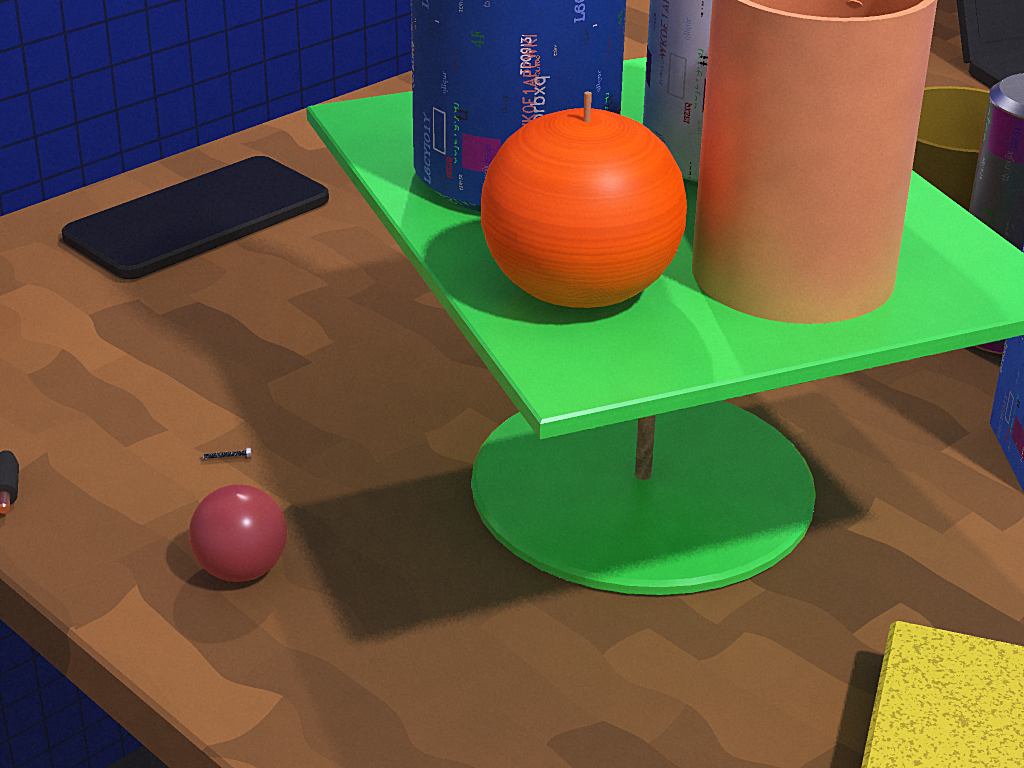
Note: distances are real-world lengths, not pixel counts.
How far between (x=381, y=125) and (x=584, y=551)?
0.664ft

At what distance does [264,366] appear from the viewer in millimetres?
870

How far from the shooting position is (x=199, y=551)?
2.331ft

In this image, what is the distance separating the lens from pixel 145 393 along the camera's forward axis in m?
0.85

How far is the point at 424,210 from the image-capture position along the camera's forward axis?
694mm

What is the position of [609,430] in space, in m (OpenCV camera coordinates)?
(0.045, 0.021, 0.812)

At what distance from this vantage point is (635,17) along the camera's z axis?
50.26 inches

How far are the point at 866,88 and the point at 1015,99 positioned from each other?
0.905 feet

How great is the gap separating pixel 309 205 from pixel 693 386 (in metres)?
0.47

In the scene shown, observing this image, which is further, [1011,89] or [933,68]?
[933,68]

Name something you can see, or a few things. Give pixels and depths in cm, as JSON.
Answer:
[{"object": "ball", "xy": [237, 533], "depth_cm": 70.4}, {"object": "mug", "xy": [808, 153], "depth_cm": 58.9}]

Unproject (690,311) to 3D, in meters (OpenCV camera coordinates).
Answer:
(0.064, -0.026, 0.630)

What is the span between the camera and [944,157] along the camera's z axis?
889 millimetres

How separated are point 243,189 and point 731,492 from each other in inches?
15.09

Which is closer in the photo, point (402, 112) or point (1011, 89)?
point (402, 112)

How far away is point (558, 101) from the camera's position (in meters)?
0.66

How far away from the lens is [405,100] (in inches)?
30.88

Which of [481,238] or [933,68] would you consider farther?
[933,68]
